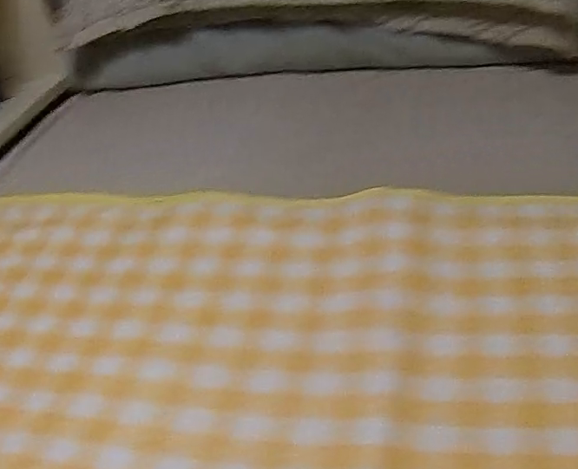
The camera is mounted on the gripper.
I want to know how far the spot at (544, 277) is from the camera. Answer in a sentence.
Its depth is about 45.8 centimetres.
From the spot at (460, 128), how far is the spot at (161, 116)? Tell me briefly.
approx 37.3 centimetres
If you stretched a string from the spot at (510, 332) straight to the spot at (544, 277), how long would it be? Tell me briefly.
Somewhere around 6.4 centimetres.
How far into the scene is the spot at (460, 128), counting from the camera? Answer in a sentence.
It's 67.9 centimetres away.
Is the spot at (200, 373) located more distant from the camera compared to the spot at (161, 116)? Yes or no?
No
